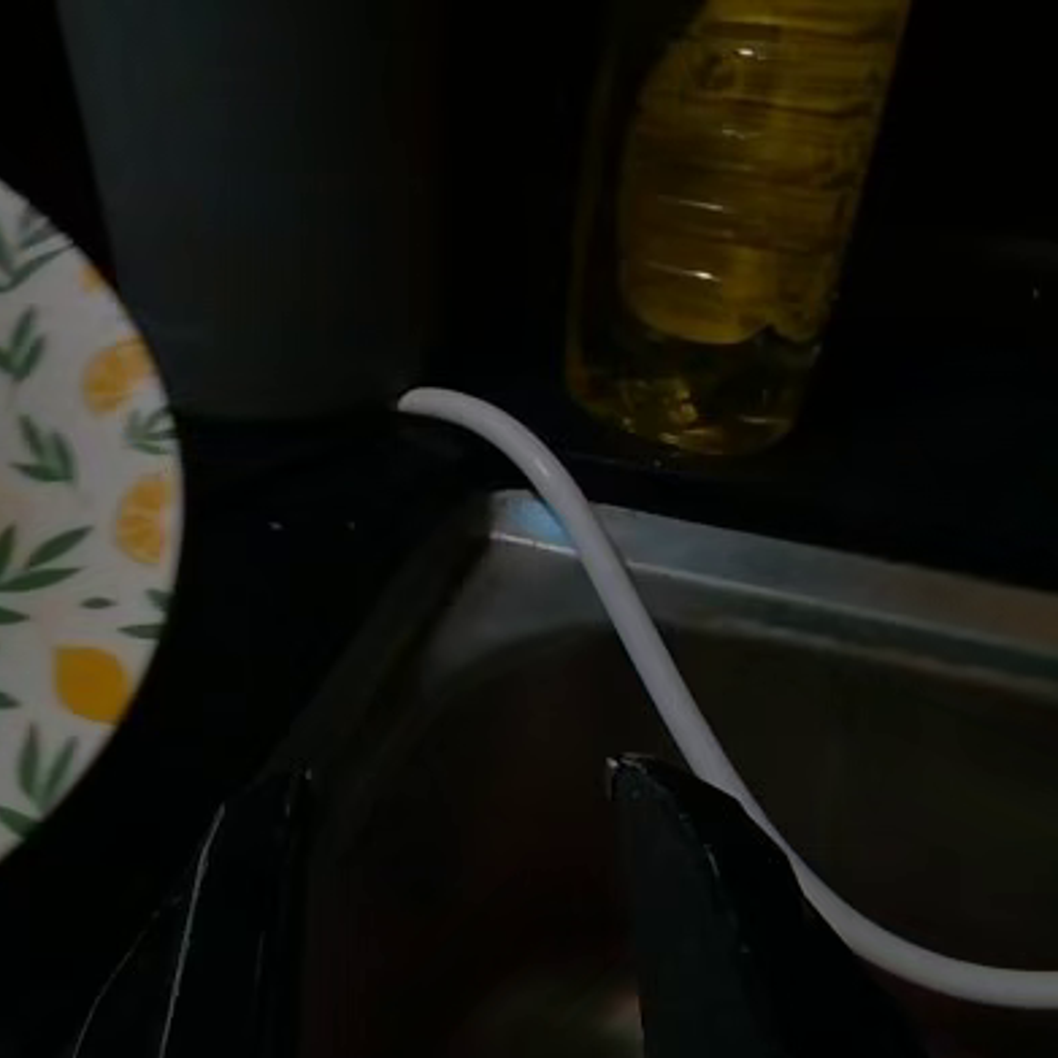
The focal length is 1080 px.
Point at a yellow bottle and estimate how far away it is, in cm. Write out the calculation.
Pixel: (734, 106)
Edges: (588, 175), (846, 236)
Span in pixels = sqrt((846 - 588)^2 + (236 - 175)^2) = 265 px
Actual span: about 7.8 cm
Distance from the camera = focal length * actual span / span in pixels = 1080 * 7.8 / 265 = 31.8 cm
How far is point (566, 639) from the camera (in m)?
0.33
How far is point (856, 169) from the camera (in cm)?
29.4
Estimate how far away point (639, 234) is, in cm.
33.5
